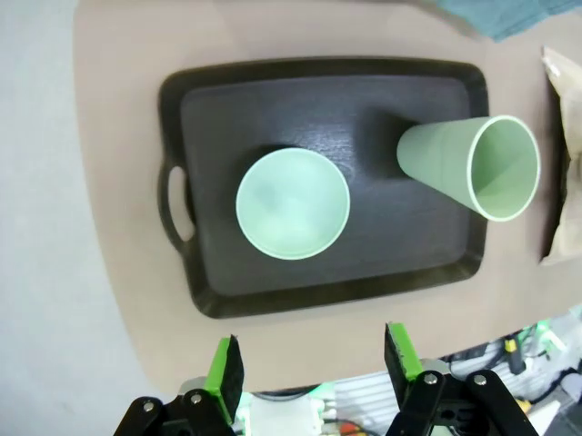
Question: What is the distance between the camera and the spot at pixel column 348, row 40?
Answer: Approx. 355 millimeters.

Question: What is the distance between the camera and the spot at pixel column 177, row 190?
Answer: Approx. 366 millimeters.

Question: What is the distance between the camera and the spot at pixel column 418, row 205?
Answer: Approx. 440 millimeters.

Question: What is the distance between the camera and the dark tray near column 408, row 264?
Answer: Approx. 462 millimeters.

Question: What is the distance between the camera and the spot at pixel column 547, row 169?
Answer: Approx. 475 millimeters.

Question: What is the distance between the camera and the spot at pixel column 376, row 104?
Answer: Approx. 382 millimeters.

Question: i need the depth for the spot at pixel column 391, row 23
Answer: Approx. 358 millimeters.

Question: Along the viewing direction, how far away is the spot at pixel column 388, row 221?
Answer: Approx. 435 millimeters.

